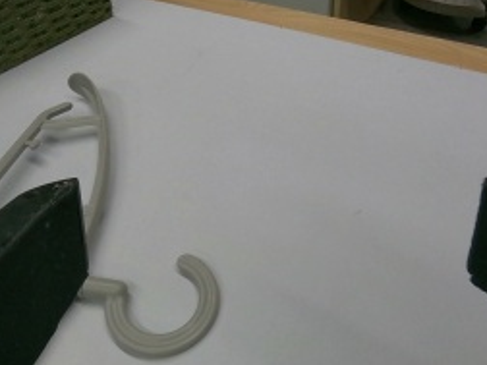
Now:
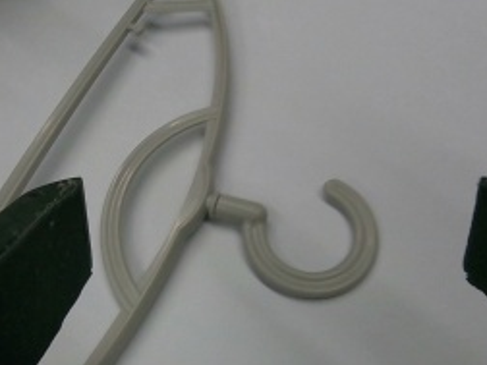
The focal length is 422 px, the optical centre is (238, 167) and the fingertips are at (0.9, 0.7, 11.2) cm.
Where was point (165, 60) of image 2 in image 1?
[58, 168]
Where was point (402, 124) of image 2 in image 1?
[248, 202]
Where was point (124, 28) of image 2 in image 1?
[21, 144]
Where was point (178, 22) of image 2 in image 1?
[73, 135]
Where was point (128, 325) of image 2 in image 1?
out of view
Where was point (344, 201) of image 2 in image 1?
[193, 271]
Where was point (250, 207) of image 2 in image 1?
[113, 285]
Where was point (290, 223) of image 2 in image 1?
[148, 294]
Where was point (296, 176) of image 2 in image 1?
[157, 255]
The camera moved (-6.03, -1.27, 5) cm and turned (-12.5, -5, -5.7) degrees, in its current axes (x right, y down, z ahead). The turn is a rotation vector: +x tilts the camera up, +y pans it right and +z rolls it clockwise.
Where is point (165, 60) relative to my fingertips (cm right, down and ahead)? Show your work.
In image 1: (58, 168)
Lens distortion: small
Corrected for the turn = (58, 168) rotated by (12.5, 5, 5.7) degrees = (101, 60)
Parallax in x = 101 - 165 = -64 px
Pixels from centre = 101 - 238 = -137 px
Depth = (focal length * move right - pixels from centre * move ahead) / parallax = (422 * (-6.03) - (-137) * 5) / (-64) = (-2544.66 - (-685)) / (-64) = -1859.66 / (-64) = 29.1 cm
Right of the camera = (x - centre x) * depth / focal length = (165 - 238) * 29.1 / 422 = -5.0 cm
Down from the camera = (y - centre y) * depth / focal length = (60 - 167) * 29.1 / 422 = -7.4 cm
From the fingertips = (right, down, depth) - fingertips = (-5.0, -7.4, 29.1) - (0.9, 0.7, 11.2) = (-5.9, -8.1, 17.9) cm
Is that point where the fingertips would close? no
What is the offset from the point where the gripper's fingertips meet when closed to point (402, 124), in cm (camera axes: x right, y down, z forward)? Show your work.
In image 1: (248, 202)
Lens distortion: small
Corrected for the turn = (248, 202) rotated by (12.5, 5, 5.7) degrees = (286, 112)
Parallax in x = 286 - 402 = -116 px
Pixels from centre = 286 - 238 = 48 px
Depth = (focal length * move right - pixels from centre * move ahead) / parallax = (422 * (-6.03) - 48 * 5) / (-116) = (-2544.66 - 240) / (-116) = -2784.66 / (-116) = 24.0 cm
Right of the camera = (x - centre x) * depth / focal length = (402 - 238) * 24.0 / 422 = 9.3 cm
Down from the camera = (y - centre y) * depth / focal length = (124 - 167) * 24.0 / 422 = -2.4 cm
From the fingertips = (right, down, depth) - fingertips = (9.3, -2.4, 24.0) - (0.9, 0.7, 11.2) = (8.4, -3.1, 12.8) cm
Is that point where the fingertips would close? no
